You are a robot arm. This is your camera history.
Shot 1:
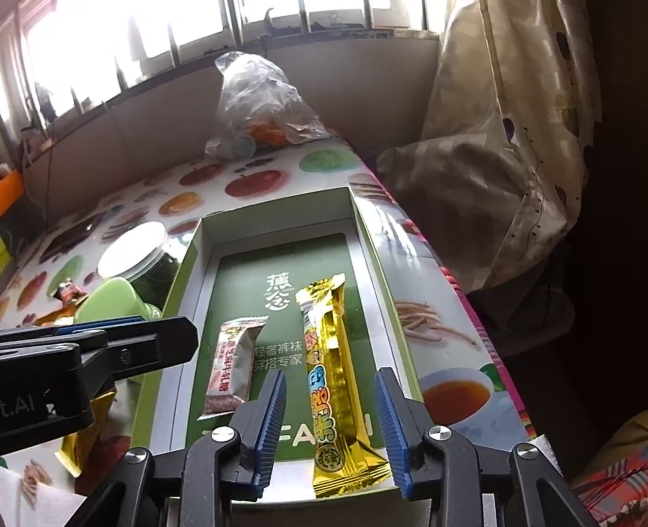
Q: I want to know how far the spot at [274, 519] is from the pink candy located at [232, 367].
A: 8.8 centimeters
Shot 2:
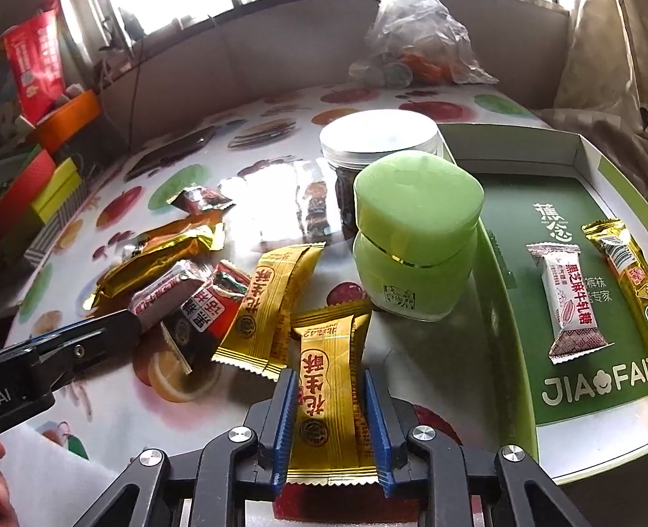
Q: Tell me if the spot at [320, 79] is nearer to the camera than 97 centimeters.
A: yes
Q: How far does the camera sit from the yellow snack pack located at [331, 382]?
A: 10.8 centimeters
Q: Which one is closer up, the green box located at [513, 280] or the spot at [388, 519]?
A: the spot at [388, 519]
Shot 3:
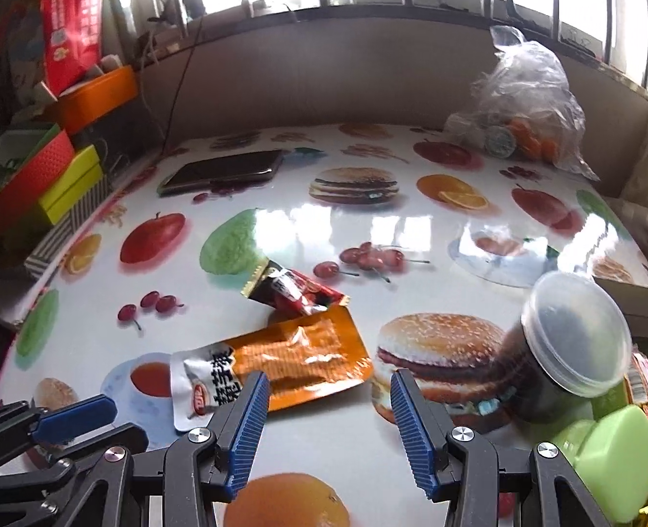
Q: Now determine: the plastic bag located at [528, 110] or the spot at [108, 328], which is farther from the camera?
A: the plastic bag located at [528, 110]
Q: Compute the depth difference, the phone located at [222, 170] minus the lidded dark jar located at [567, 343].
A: 26.3 centimeters
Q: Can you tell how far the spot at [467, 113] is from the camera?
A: 36.4 centimeters
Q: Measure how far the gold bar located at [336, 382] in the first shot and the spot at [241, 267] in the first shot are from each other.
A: 15.4 centimeters
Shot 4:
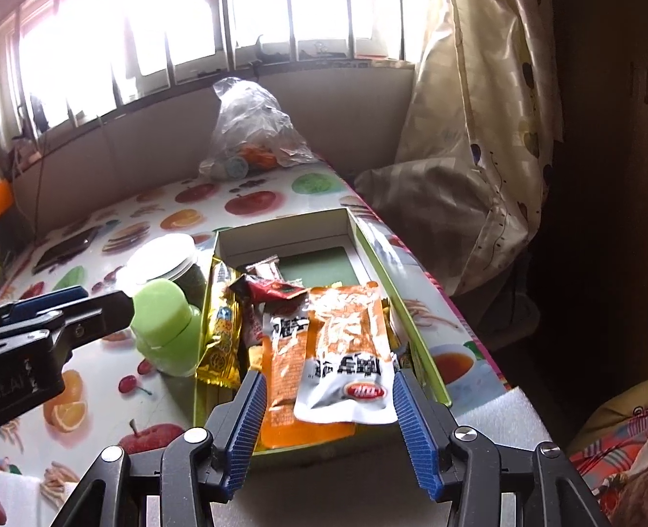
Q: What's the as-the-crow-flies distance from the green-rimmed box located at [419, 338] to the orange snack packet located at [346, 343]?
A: 4.6 centimeters
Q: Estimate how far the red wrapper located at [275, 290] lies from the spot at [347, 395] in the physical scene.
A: 10.7 centimeters
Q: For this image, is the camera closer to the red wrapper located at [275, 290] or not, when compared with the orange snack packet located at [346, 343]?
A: no
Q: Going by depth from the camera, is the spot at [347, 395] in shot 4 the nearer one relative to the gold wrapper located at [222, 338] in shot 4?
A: yes
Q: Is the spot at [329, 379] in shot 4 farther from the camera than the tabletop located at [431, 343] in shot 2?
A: yes
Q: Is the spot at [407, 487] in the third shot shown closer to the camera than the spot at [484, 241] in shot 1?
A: yes
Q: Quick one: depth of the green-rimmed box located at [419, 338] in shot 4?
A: 17.6 centimeters
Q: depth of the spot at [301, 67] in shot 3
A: 44.0 centimeters
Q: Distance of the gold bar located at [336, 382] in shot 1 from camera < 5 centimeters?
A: no
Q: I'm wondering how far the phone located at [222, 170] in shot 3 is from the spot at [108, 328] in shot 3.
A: 23.9 centimeters
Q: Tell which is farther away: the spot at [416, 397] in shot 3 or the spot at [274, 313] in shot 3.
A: the spot at [274, 313] in shot 3
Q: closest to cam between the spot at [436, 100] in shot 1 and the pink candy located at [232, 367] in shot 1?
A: the pink candy located at [232, 367] in shot 1
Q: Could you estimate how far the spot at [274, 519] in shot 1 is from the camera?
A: 10.3 centimeters
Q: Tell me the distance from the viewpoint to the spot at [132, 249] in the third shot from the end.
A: 22.9 centimeters
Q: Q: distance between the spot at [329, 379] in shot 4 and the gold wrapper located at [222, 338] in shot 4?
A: 8.3 centimeters
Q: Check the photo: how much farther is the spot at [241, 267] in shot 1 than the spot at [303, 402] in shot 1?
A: 10.3 centimeters
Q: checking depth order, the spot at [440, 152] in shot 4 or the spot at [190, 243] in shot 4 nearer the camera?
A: the spot at [190, 243] in shot 4
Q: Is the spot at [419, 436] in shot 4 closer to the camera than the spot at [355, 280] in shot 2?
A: yes
